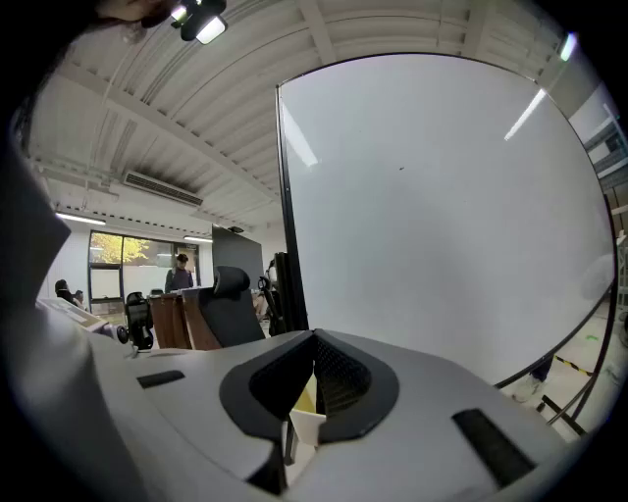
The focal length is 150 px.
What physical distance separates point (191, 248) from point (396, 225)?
17.645 feet

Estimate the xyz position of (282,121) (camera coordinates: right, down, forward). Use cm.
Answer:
(-8.3, -32.7, 29.9)

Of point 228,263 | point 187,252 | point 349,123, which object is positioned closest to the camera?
point 349,123

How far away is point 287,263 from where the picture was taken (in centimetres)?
24.0

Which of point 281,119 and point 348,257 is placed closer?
point 348,257

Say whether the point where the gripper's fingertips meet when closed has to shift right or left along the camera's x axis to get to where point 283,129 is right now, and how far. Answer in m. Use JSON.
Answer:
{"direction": "left", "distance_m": 0.069}

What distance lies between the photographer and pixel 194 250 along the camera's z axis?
392.1cm

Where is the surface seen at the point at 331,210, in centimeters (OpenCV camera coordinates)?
(2.6, -6.5, 23.2)

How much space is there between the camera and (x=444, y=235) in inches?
6.72

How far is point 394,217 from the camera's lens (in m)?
0.198

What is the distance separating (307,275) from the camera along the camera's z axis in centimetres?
23.4

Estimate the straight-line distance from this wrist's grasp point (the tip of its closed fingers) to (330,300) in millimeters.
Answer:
118

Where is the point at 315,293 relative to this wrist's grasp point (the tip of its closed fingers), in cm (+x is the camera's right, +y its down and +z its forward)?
(0.8, 1.5, 12.1)

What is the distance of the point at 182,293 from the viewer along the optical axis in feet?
3.684

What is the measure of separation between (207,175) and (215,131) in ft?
3.179

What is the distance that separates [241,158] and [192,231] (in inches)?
130.56

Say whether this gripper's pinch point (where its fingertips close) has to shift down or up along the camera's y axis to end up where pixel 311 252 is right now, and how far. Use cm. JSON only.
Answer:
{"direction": "up", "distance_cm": 5.0}

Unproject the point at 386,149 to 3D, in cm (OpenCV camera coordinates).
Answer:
(12.1, -17.2, 20.9)

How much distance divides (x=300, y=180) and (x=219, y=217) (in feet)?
14.247

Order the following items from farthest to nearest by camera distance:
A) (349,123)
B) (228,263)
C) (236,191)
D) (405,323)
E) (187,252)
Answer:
(187,252), (236,191), (228,263), (349,123), (405,323)

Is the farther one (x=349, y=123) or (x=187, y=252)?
(x=187, y=252)

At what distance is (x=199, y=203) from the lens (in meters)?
2.647

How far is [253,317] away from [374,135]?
107.7 centimetres

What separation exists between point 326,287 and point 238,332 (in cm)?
76.0

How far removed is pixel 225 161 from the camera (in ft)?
6.309

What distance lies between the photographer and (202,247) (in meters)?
3.976

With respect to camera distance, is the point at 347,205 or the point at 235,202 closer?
the point at 347,205
